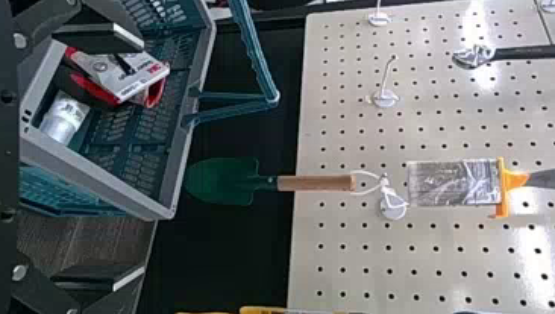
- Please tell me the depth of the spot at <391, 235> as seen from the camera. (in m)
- 0.423 m
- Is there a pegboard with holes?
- Yes, there is.
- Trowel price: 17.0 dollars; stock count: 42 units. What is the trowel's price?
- The trowel's price is 17.0 dollars.
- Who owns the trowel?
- The photo can't tell me who owns the trowel.
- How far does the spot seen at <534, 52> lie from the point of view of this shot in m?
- 0.395 m
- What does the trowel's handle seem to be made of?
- Wood
